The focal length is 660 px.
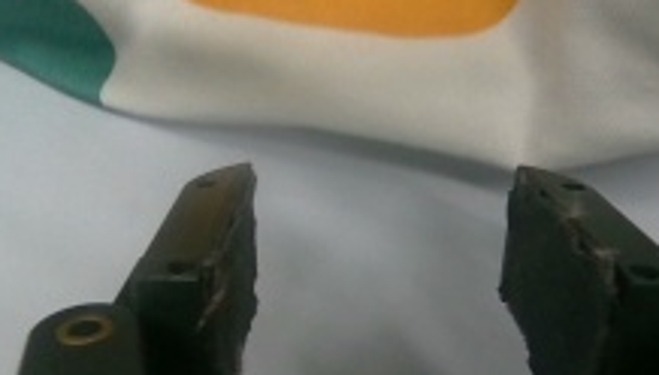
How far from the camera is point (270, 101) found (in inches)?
5.61

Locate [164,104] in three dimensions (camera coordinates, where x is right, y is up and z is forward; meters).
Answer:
(-0.038, 0.019, 0.152)

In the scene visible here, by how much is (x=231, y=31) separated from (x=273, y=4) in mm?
11

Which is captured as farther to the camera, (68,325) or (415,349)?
(415,349)

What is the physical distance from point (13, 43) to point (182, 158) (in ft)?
0.164

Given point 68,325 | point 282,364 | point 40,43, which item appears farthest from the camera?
point 40,43

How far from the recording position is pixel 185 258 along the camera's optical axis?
2.95 inches

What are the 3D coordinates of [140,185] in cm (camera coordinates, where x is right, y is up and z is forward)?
(-4.3, 0.0, 15.0)

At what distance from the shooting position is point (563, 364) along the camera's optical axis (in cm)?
8.2

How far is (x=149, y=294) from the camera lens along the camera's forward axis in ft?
0.234

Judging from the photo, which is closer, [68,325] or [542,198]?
[68,325]

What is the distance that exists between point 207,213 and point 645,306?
0.053 meters

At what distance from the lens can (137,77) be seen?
5.95 inches

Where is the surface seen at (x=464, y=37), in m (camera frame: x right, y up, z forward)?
(0.027, 0.030, 0.132)

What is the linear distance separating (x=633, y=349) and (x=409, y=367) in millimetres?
63

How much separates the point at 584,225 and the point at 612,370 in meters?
0.018

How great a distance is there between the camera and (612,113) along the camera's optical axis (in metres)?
0.120

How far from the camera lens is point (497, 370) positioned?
0.430 ft

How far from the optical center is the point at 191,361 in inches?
2.89

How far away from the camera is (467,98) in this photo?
5.23 inches

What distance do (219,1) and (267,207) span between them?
0.046 metres

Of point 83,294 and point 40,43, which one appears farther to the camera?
point 40,43

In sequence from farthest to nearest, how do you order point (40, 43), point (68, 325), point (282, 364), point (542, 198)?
1. point (40, 43)
2. point (282, 364)
3. point (542, 198)
4. point (68, 325)
